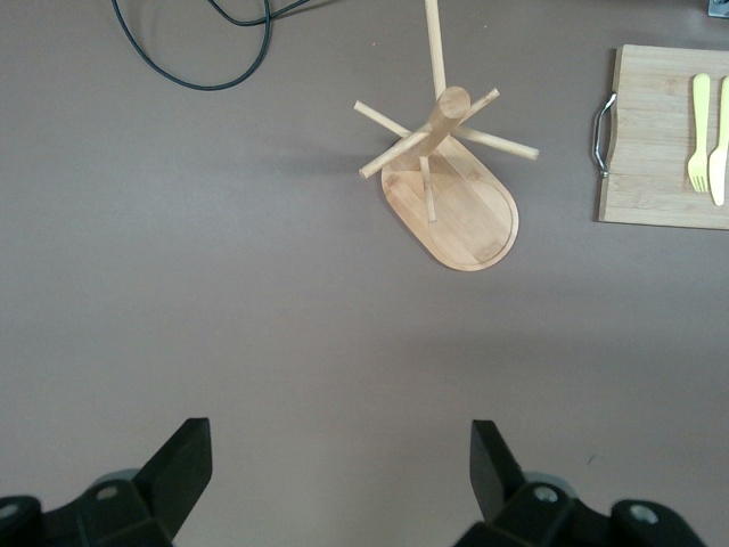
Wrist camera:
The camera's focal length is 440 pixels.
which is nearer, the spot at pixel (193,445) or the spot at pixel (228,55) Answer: Should be the spot at pixel (193,445).
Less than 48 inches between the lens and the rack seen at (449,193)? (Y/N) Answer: Y
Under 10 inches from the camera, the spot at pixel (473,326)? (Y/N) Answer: N
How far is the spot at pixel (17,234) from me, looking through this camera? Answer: Somewhere near 24.6 inches.
